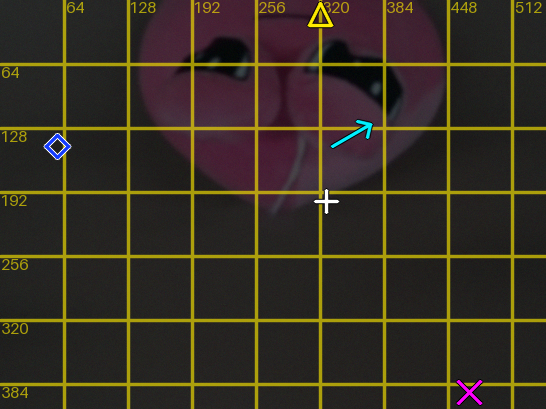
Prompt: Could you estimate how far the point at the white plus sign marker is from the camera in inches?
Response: 20.1

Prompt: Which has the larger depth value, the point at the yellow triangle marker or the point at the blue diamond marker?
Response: point at the blue diamond marker

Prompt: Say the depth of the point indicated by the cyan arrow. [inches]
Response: 11.9

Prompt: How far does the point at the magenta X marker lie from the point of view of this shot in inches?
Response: 21.8

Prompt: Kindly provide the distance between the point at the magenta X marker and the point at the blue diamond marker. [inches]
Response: 15.4

